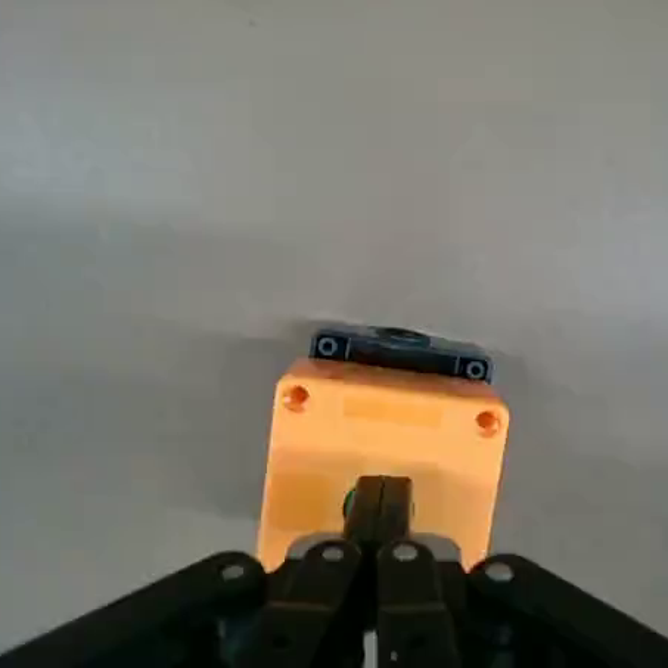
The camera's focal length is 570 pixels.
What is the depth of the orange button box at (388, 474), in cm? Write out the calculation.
Actual size: about 6.9 cm
Opposite edges: (267, 461), (497, 487)
Apparent size = sqrt((497 - 267)^2 + (487 - 461)^2) = 231 px
Distance = focal length * actual size / apparent size = 570 * 6.9 / 231 = 17.0 cm
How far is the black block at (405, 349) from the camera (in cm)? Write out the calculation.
Actual size: about 6.7 cm
Opposite edges: (314, 337), (488, 361)
Apparent size = sqrt((488 - 314)^2 + (361 - 337)^2) = 176 px
Distance = focal length * actual size / apparent size = 570 * 6.7 / 176 = 21.7 cm
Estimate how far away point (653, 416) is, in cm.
25.5
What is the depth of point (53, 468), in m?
0.24
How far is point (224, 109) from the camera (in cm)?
23.3
